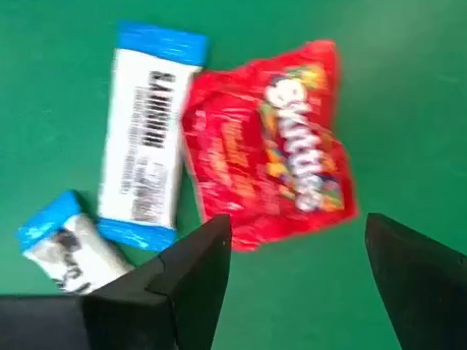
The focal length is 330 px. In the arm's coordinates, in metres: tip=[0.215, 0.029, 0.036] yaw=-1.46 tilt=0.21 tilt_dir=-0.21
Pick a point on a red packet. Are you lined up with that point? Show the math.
Red packet: at (276, 170)
Going straight down, the gripper lands at: (290, 203)
Error right in the image ≈ -0.007 m
Error up in the image ≈ 0.015 m
Image right, in the arm's axes = (cos(yaw), sin(yaw)) = (cos(-1.46), sin(-1.46)) = (0.111, -0.994)
Image up, in the arm's axes = (-sin(yaw), cos(yaw)) = (0.994, 0.111)
Move = error right × image right + error up × image up = -0.007 × (0.111, -0.994) + 0.015 × (0.994, 0.111) = (0.014, 0.009) m
Goal = tip + move = (0.215, 0.029) + (0.014, 0.009) = (0.229, 0.038) m
Length of the move = √(0.014² + 0.009²) = 0.017 m
Lined up (within 0.02 m)? 0.017 < 0.02, so yes
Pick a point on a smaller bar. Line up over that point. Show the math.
Smaller bar: at (66, 240)
Going straight down, the gripper lands at: (290, 203)
Error right in the image ≈ -0.097 m
Error up in the image ≈ -0.014 m
Image right, in the arm's axes = (cos(yaw), sin(yaw)) = (cos(-1.46), sin(-1.46)) = (0.111, -0.994)
Image up, in the arm's axes = (-sin(yaw), cos(yaw)) = (0.994, 0.111)
Move = error right × image right + error up × image up = -0.097 × (0.111, -0.994) + (-0.014) × (0.994, 0.111) = (-0.025, 0.095) m
Goal = tip + move = (0.215, 0.029) + (-0.025, 0.095) = (0.190, 0.124) m
Length of the move = √((-0.025)² + 0.095²) = 0.098 m
Already lined up (within 0.02 m)? 0.098 ≥ 0.02, so no
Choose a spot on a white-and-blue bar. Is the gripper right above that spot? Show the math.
White-and-blue bar: at (149, 139)
Going straight down, the gripper lands at: (290, 203)
Error right in the image ≈ -0.059 m
Error up in the image ≈ 0.029 m
Image right, in the arm's axes = (cos(yaw), sin(yaw)) = (cos(-1.46), sin(-1.46)) = (0.111, -0.994)
Image up, in the arm's axes = (-sin(yaw), cos(yaw)) = (0.994, 0.111)
Move = error right × image right + error up × image up = -0.059 × (0.111, -0.994) + 0.029 × (0.994, 0.111) = (0.022, 0.062) m
Goal = tip + move = (0.215, 0.029) + (0.022, 0.062) = (0.237, 0.091) m
Length of the move = √(0.022² + 0.062²) = 0.066 m
Lined up (within 0.02 m)? 0.066 ≥ 0.02, so no
